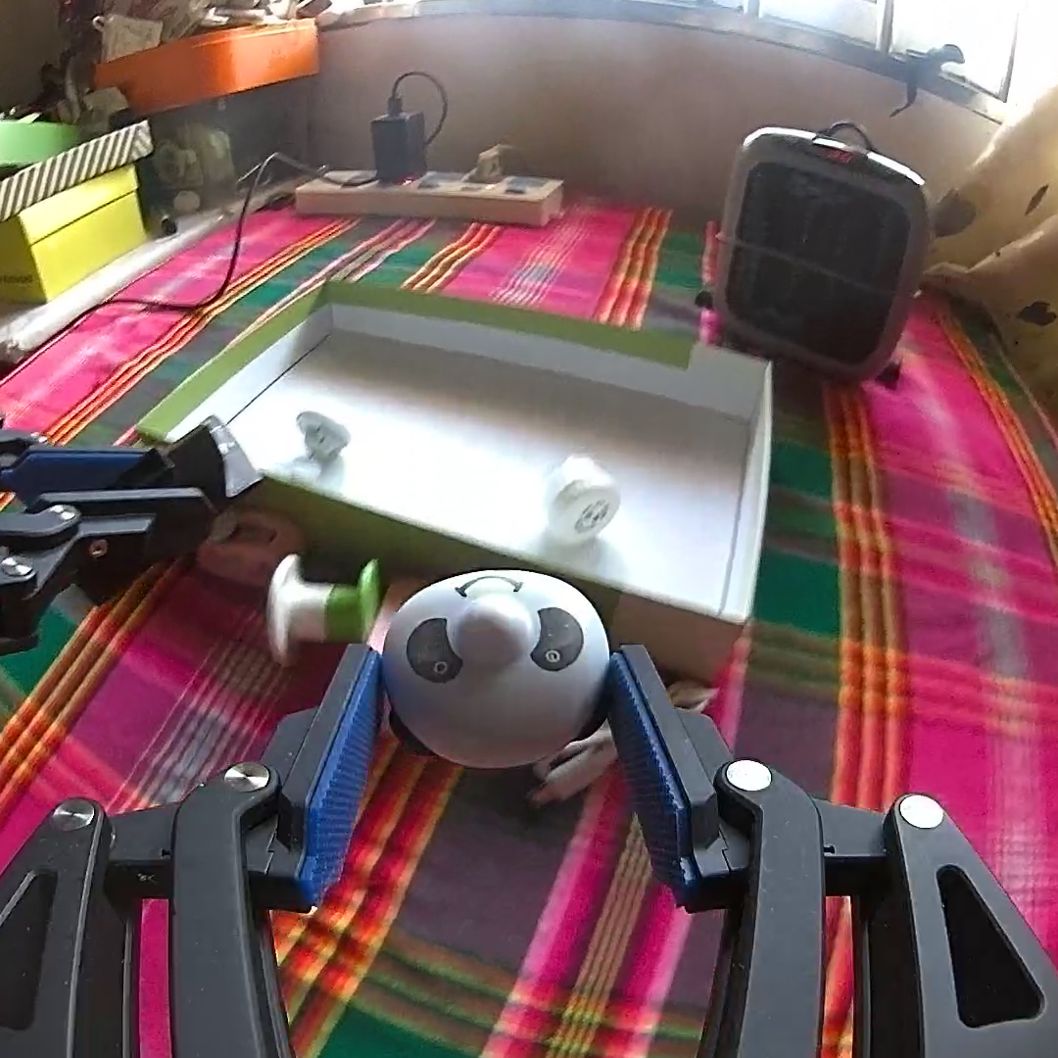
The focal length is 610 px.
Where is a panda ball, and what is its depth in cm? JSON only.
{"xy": [496, 658], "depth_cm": 10.8}
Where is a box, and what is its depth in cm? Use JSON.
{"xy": [457, 402], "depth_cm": 28.4}
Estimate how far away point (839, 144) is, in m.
0.24
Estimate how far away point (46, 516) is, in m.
0.11
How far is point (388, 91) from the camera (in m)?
0.59
